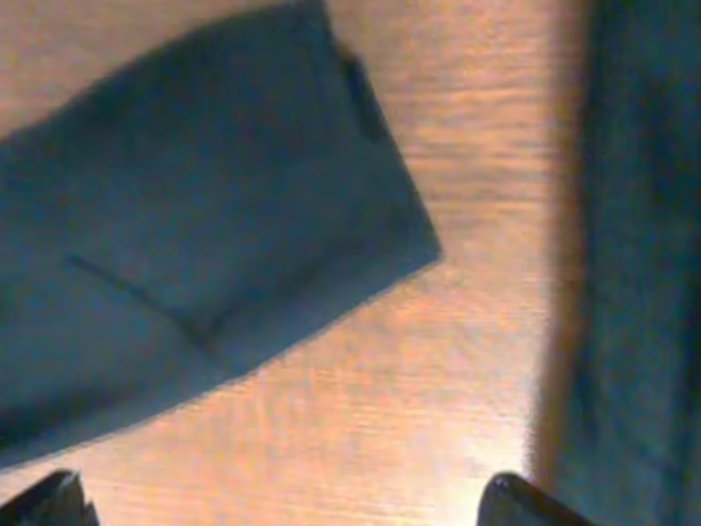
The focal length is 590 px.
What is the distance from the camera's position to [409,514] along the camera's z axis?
18.5cm

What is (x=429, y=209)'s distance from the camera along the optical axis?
182 mm

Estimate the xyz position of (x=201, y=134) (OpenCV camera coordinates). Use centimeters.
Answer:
(-4.8, -4.1, 18.8)

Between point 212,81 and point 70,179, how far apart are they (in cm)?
6.0

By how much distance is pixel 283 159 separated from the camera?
18.6 cm

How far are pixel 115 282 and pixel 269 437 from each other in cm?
7.3

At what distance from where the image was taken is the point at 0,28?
0.195m

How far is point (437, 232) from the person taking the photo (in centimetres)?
18.2

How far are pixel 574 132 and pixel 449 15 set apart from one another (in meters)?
0.049

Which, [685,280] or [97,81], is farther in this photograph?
[97,81]

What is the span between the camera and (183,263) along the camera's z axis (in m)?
0.190

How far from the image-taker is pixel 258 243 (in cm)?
18.8

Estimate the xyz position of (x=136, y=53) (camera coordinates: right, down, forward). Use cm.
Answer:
(-7.1, -6.9, 19.0)

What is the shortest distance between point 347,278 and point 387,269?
13 mm

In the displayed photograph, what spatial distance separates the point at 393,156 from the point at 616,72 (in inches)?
2.47

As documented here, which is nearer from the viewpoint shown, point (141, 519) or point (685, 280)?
point (685, 280)

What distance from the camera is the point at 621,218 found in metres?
0.171

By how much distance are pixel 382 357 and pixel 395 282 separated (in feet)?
0.077

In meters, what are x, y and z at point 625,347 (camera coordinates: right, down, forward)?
(0.076, 0.024, 0.173)

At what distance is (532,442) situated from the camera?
0.181 m
